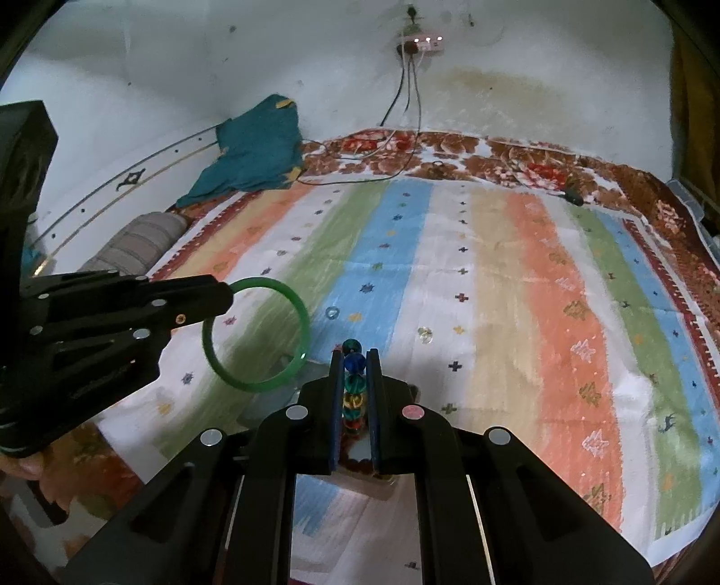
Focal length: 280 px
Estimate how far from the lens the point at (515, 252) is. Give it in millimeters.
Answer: It's 442 mm away.
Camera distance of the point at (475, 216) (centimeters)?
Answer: Approximately 55.1 cm.
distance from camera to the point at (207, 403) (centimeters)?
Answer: The depth is 28.4 cm.
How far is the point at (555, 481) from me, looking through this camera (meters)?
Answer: The depth is 0.044 m.
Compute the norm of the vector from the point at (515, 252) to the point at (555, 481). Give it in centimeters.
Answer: Best guess: 47.8 cm.
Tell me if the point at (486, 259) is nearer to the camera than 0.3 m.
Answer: No.
